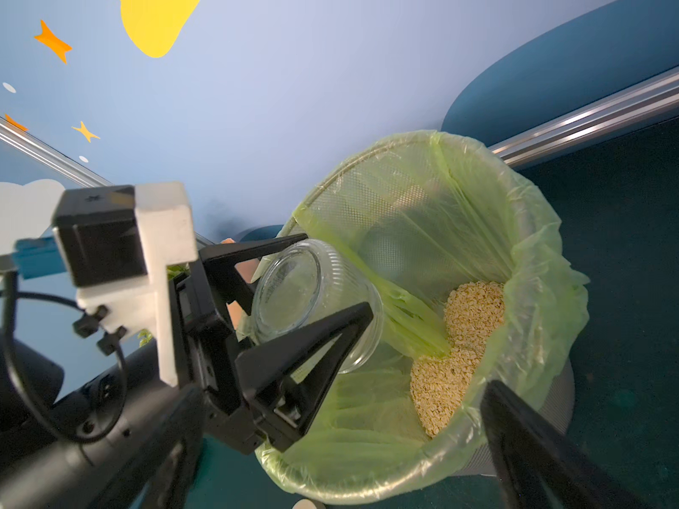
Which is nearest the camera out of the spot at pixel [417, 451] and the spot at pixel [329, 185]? The spot at pixel [417, 451]
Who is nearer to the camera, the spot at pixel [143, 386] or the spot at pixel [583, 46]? The spot at pixel [143, 386]
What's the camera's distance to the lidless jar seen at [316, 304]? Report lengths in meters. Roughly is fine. 0.19 m
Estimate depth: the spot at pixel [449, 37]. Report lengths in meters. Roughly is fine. 0.35 m
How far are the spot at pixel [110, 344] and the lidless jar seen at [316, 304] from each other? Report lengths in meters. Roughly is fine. 0.11 m
